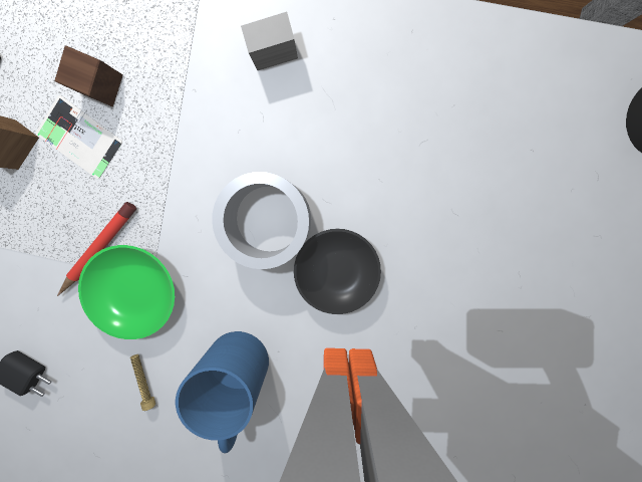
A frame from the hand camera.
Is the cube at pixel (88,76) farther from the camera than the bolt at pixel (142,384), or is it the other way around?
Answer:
The bolt
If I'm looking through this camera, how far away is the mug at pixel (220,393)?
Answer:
36.2 cm
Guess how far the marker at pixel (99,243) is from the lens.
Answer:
35.0 cm
